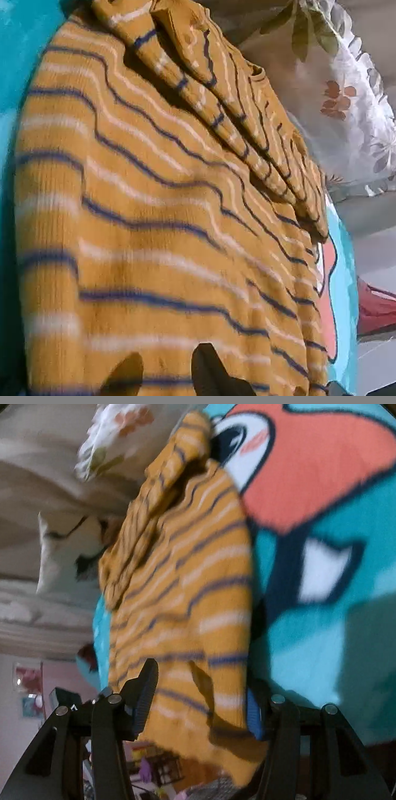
further back: the orange knit sweater near (157, 238) or the floral pillow near (353, 90) ... The floral pillow.
the spot at (24, 264) distance from lens ... 93mm.
distance from camera to the spot at (187, 270) ... 160mm.
how much farther the spot at (170, 148) is than the spot at (82, 103) ... 79mm.
greater camera distance (the spot at (324, 388), the spot at (385, 173)) ... The spot at (385, 173).
